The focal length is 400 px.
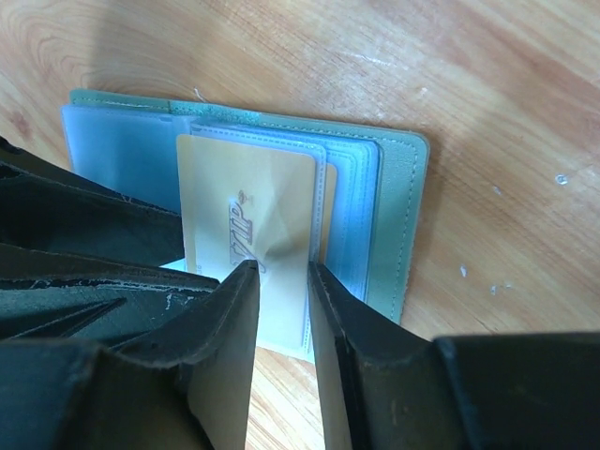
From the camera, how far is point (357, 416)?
6.5 centimetres

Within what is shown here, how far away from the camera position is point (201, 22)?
0.145 m

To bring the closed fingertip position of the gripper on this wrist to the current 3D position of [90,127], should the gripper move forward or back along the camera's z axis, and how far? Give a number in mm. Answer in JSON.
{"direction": "forward", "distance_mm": 21}

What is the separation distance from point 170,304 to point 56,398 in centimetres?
10.9

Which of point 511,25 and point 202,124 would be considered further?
point 202,124

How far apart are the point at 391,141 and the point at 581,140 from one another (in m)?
0.050

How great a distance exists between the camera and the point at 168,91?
162 mm

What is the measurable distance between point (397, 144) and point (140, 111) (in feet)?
0.348

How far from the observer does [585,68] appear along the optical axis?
0.338 feet

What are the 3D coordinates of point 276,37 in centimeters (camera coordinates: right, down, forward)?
(-0.8, -6.4, 13.5)

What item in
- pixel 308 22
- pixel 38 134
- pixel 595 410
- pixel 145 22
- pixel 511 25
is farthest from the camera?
pixel 38 134

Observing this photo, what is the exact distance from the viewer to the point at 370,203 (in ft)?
0.438

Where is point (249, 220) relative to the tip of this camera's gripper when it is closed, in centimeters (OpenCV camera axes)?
(-0.9, -1.9, 0.2)

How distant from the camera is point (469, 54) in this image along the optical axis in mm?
113

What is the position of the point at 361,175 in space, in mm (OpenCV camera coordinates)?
(20, -16, 131)

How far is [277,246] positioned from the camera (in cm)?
15.1

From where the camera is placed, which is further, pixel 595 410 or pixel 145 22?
pixel 145 22

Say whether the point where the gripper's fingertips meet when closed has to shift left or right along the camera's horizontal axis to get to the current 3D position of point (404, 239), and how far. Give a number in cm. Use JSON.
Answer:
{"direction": "right", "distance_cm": 4.5}

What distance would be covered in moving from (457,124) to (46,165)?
141mm

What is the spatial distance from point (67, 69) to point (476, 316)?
0.204m

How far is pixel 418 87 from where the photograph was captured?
4.78 inches

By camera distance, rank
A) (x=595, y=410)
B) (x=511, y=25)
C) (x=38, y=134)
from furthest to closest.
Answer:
(x=38, y=134) → (x=511, y=25) → (x=595, y=410)

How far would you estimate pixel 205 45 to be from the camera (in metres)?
0.148

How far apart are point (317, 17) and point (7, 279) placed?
0.385 feet

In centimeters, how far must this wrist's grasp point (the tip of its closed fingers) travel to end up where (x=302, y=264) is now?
1.1

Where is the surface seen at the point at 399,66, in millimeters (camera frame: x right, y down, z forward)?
(30, -48, 122)

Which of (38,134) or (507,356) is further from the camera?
(38,134)
